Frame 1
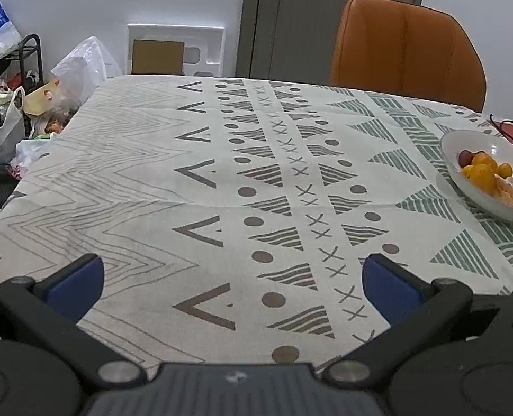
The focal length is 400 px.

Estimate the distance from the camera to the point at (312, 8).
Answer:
Around 167.1 centimetres.
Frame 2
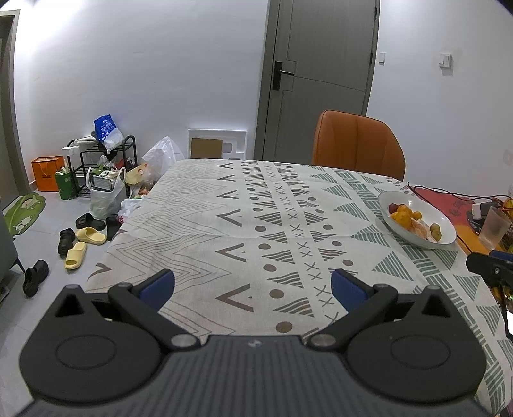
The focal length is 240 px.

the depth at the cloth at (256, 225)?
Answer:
Around 40.9 centimetres.
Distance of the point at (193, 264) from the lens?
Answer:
Around 31.3 centimetres.
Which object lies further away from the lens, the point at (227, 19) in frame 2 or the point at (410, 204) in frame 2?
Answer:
The point at (227, 19) in frame 2.
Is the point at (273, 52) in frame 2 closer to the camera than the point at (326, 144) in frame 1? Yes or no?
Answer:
No.
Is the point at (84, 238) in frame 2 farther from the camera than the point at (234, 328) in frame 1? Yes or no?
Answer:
Yes.
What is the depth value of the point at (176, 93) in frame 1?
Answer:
Around 57.8 centimetres.
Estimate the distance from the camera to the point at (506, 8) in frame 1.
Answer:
Around 108.7 centimetres.
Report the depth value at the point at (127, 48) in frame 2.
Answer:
Around 132.8 centimetres.
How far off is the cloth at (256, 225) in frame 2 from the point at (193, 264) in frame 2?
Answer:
Around 13.9 centimetres.
